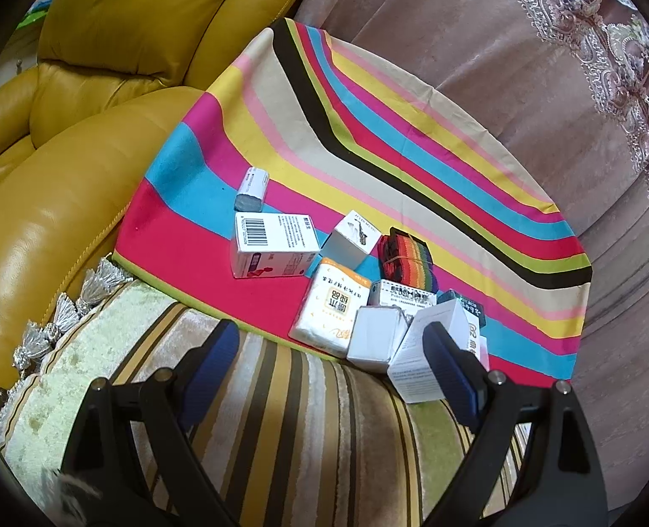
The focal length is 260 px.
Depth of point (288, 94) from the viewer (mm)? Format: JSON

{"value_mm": 303}

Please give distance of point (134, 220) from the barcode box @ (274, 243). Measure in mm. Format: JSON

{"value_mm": 134}

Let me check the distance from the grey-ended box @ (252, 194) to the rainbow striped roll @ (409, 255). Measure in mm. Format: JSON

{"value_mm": 174}

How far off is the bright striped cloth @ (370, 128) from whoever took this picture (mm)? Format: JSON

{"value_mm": 480}

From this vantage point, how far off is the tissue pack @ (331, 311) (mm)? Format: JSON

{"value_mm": 203}

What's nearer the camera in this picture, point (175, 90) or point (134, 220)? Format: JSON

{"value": "point (134, 220)"}

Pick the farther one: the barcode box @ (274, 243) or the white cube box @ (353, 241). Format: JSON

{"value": "white cube box"}

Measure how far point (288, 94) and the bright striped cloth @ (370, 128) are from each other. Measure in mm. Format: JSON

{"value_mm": 234}

